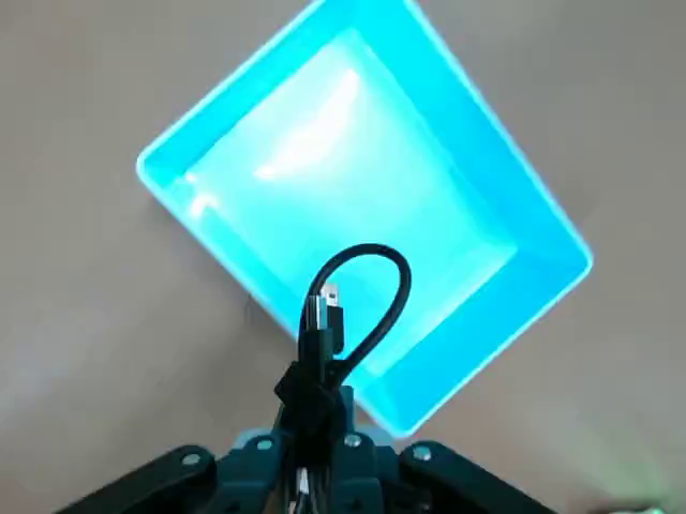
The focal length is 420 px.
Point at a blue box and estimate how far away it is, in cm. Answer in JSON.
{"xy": [351, 134], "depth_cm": 41.6}
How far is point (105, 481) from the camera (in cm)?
43.4
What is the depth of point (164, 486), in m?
0.093
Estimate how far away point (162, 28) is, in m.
0.376
